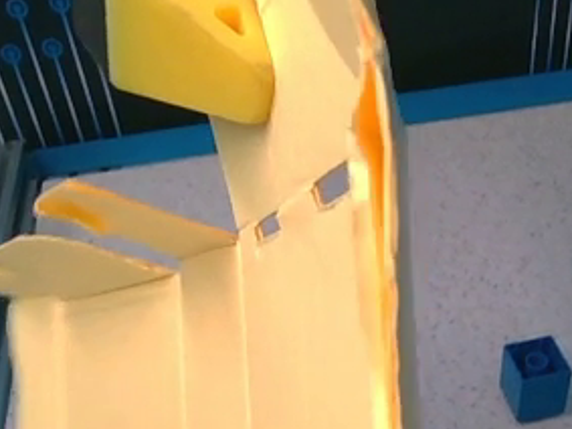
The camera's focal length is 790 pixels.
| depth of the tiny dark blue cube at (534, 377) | 443 millimeters |
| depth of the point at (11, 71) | 771 millimeters |
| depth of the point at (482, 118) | 764 millimeters |
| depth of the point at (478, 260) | 596 millimeters |
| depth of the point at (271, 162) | 163 millimeters |
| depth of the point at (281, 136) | 158 millimeters |
